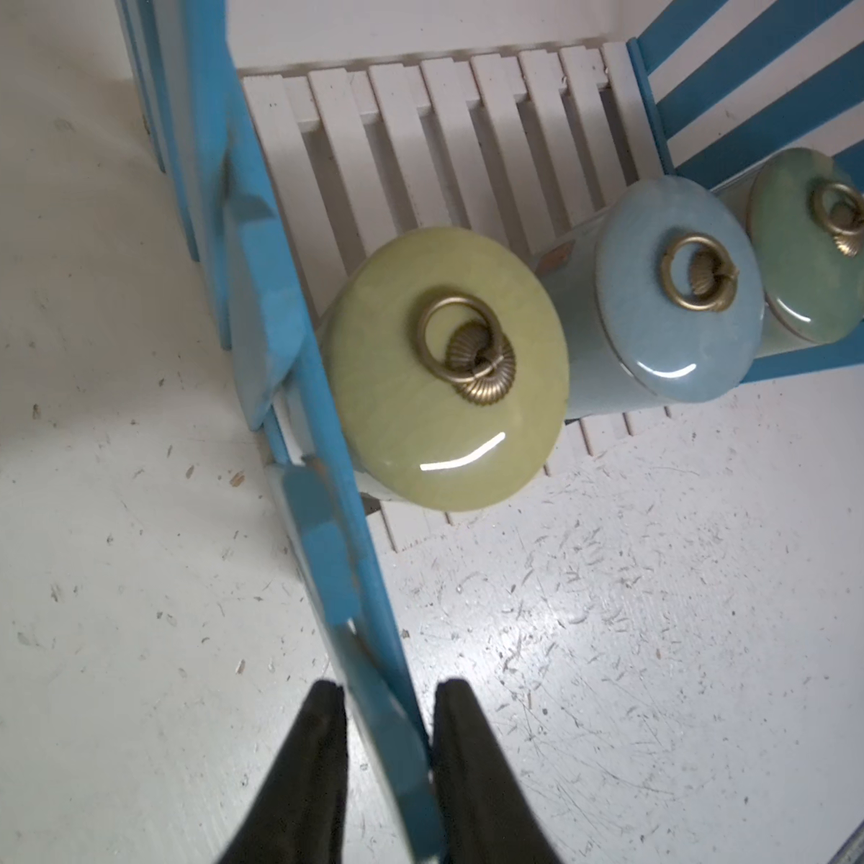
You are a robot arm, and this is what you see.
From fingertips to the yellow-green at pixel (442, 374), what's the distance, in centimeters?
roughly 7.3 cm
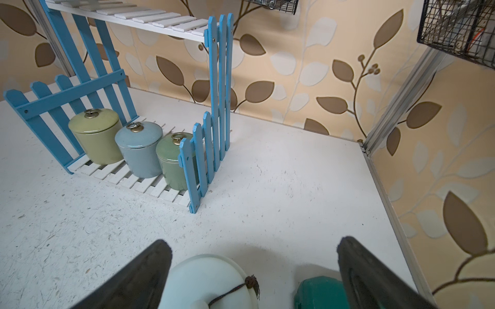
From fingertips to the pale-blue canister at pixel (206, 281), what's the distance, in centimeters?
roughly 12.4 cm
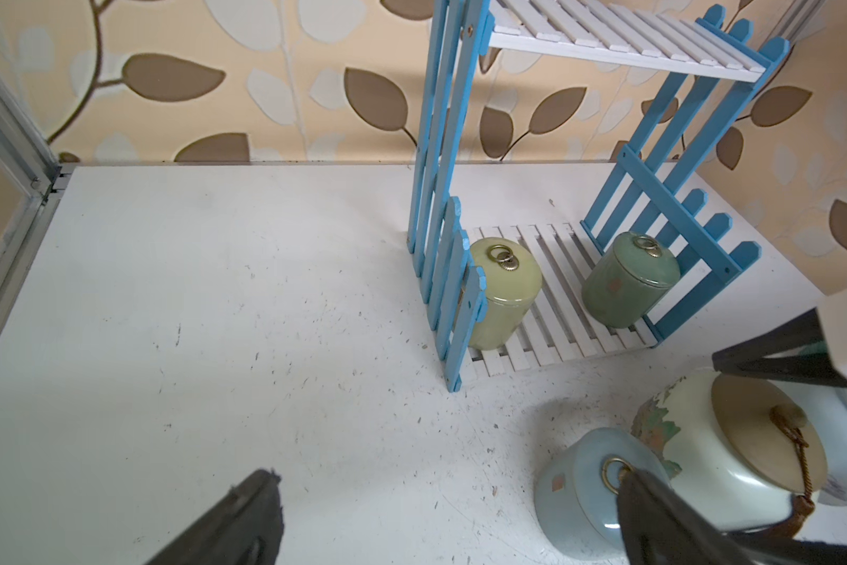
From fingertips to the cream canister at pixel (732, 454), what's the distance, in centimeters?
roughly 30.5 cm
